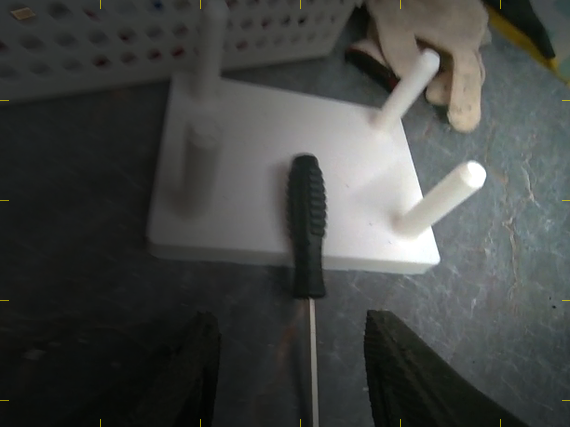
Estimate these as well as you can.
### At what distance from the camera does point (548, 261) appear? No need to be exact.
26 cm.

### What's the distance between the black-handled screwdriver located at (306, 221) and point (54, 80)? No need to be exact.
16 cm.

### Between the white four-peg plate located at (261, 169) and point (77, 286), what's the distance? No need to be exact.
11 cm.

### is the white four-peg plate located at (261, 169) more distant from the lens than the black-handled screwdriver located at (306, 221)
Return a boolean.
True

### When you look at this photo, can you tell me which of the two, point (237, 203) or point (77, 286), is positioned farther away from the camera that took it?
Point (237, 203).

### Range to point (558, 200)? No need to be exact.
29 cm.

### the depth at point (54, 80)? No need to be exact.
20 cm.

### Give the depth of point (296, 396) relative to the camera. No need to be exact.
17 cm.

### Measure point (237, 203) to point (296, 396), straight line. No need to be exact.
10 cm.

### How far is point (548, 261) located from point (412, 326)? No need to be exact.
13 cm.

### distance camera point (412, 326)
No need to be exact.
20 cm.

